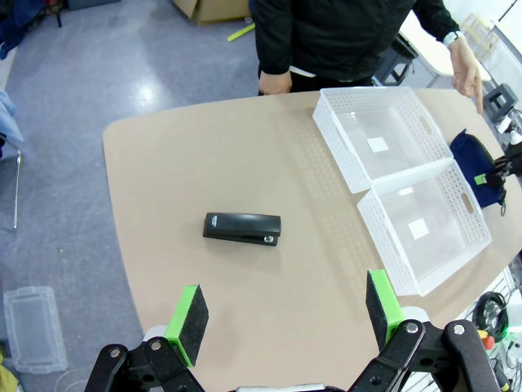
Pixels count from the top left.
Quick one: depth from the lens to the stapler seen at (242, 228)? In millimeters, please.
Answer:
Looks like 427 mm.
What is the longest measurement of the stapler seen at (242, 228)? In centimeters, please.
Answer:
11.3 cm or so.
